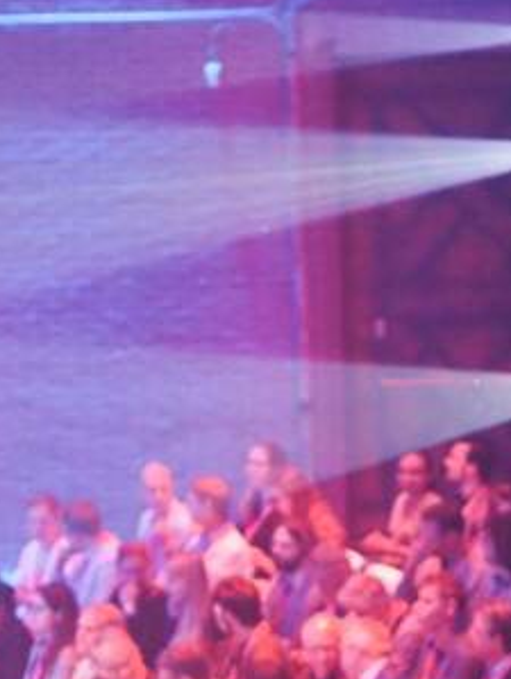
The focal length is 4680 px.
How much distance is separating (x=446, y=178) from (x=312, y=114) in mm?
807

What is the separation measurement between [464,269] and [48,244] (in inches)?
77.7

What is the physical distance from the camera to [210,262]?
20484 mm

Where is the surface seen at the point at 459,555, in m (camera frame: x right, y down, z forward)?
(0.64, 0.68, 14.73)

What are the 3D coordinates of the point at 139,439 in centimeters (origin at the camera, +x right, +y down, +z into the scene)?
(-50, 44, 2042)

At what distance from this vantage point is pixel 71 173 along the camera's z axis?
66.2ft

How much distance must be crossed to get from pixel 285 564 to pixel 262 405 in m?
5.80

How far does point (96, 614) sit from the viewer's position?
42.0 ft

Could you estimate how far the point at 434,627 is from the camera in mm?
12916

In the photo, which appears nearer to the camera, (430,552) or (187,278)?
(430,552)

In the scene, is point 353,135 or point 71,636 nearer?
point 71,636

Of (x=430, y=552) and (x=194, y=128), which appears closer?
(x=430, y=552)

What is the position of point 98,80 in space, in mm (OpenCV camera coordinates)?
(-671, -1108, 20117)

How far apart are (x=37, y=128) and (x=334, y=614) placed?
21.6 feet

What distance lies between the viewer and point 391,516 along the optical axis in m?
18.5

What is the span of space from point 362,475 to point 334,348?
584 mm

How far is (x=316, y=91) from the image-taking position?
20449 millimetres

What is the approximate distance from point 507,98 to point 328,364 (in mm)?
1427

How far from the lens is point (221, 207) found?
20.4m

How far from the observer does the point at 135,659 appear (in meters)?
12.7

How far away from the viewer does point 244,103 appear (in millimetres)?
20293
